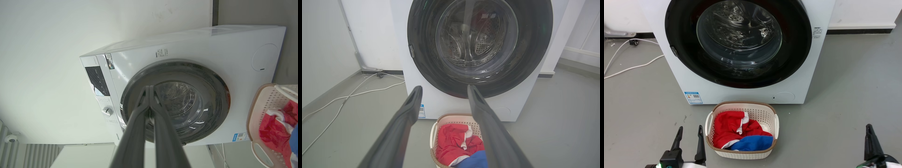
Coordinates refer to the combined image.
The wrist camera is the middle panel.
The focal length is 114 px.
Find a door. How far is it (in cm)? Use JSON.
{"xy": [530, 46], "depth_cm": 39.1}
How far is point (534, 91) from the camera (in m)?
0.960
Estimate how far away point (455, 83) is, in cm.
48.7
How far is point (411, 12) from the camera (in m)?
0.365
